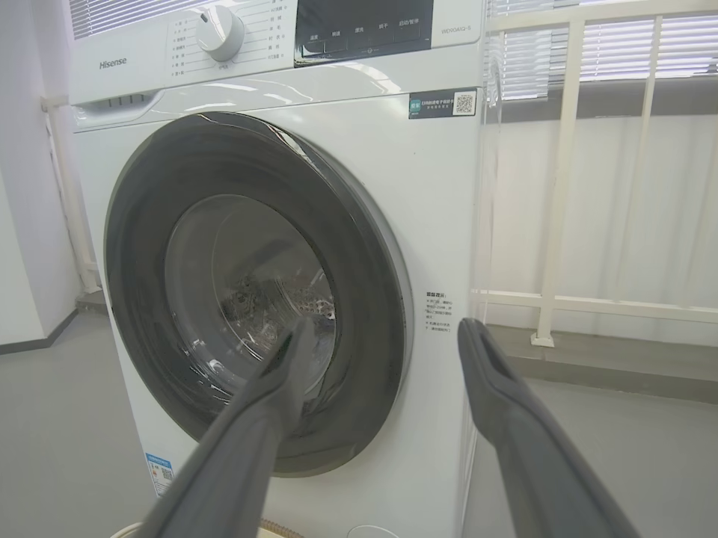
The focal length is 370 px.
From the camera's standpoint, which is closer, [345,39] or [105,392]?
[345,39]

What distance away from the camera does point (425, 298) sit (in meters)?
0.41

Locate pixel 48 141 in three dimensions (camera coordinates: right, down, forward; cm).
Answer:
(-150.6, -61.8, 184.3)

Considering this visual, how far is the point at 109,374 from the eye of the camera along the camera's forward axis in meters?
1.29

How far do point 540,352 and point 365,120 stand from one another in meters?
1.09

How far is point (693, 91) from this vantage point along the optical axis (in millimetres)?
1062

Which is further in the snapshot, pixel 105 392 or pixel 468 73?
pixel 105 392

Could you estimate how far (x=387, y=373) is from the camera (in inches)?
15.80

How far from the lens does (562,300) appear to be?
1.24m

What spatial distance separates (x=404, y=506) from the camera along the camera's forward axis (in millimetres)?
484

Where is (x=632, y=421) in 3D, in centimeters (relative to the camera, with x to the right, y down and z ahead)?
(73.8, 41.2, 91.7)

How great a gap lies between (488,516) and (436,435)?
381mm

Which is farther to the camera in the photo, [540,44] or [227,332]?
[540,44]

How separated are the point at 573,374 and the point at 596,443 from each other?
0.30 meters

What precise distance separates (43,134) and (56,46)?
0.42 m

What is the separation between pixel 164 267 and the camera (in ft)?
1.85

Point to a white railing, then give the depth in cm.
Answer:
(562, 187), 120.1 cm

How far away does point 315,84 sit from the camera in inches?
16.36
